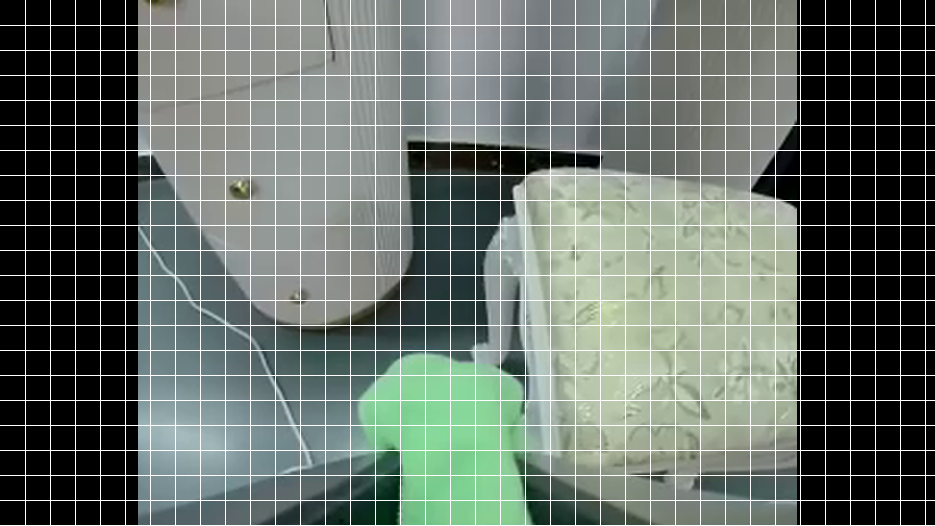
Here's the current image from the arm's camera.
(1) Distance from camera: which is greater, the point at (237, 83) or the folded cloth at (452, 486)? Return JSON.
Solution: {"answer": "point at (237, 83)"}
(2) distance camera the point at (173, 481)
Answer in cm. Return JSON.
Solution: {"answer_cm": 40.7}
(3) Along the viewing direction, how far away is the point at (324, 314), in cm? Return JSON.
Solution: {"answer_cm": 56.7}
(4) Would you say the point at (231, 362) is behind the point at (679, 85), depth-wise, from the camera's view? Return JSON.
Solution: {"answer": true}
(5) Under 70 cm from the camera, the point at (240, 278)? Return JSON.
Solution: {"answer": true}
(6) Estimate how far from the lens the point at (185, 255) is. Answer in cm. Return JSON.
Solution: {"answer_cm": 68.8}
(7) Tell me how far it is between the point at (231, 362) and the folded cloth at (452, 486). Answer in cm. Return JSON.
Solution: {"answer_cm": 64.8}
